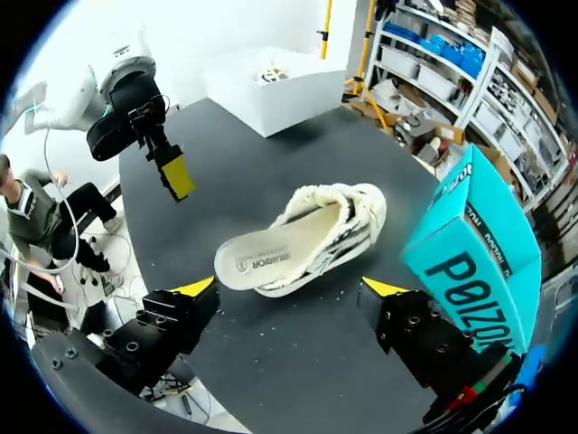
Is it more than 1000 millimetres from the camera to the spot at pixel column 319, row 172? No.
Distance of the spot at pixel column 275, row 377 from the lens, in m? Somewhere near 0.201 metres.
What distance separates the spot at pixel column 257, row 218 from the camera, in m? I'd estimate 0.327 metres.
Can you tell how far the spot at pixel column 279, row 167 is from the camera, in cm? The spot at pixel column 279, row 167 sits about 38.6 centimetres away.
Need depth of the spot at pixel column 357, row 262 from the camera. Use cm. Approximately 29.4 centimetres.
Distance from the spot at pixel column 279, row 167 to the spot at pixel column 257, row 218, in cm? My estimate is 12.4 centimetres.
